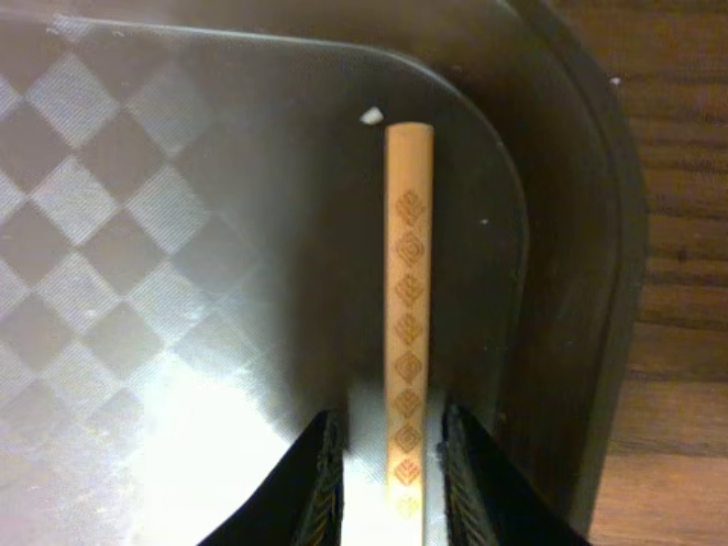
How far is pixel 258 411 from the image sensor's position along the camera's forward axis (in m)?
0.101

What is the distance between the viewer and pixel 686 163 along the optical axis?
0.290 ft

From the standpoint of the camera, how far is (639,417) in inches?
3.90

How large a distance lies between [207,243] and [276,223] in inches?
0.55

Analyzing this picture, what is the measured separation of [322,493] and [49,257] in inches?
2.77

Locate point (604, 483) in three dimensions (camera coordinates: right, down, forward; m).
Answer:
(0.051, 0.045, 0.103)

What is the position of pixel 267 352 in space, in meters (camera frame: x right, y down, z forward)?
(-0.019, 0.016, 0.099)

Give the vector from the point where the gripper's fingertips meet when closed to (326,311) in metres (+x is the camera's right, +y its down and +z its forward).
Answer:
(-0.011, -0.027, 0.001)

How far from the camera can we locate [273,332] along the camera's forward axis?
98 millimetres

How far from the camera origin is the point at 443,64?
8.6cm

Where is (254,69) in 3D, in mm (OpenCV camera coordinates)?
(-19, -36, 88)

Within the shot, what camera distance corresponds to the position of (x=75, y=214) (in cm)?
9.5

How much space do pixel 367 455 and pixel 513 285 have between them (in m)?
0.046

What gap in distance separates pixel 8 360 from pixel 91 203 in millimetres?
38

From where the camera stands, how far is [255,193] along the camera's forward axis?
3.64 inches

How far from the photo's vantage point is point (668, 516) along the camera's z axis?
0.339 ft

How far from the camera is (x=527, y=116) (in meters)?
0.086

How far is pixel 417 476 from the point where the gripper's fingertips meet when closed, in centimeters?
0.9

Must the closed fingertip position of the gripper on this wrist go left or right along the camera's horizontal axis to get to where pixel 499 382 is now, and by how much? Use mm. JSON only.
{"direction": "right", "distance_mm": 23}

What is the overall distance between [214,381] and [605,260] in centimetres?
8.0

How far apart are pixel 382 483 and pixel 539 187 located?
67 millimetres
